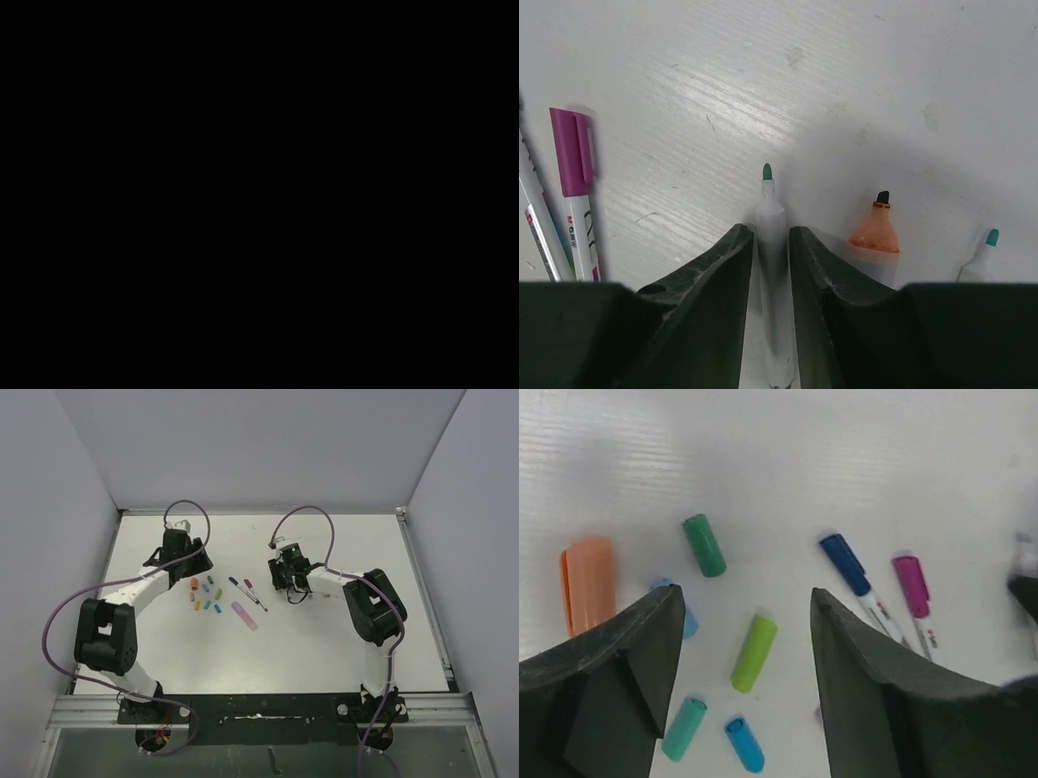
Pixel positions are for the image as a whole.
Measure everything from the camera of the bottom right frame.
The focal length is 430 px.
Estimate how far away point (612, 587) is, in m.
0.19
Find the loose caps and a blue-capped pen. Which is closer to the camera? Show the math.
Loose caps: pixel (704, 546), depth ≈ 20.9 cm
Blue-capped pen: pixel (845, 565), depth ≈ 23.7 cm
Depths: 20.9 < 23.7
Answer: loose caps
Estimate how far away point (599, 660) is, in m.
0.08
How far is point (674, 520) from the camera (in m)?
0.21
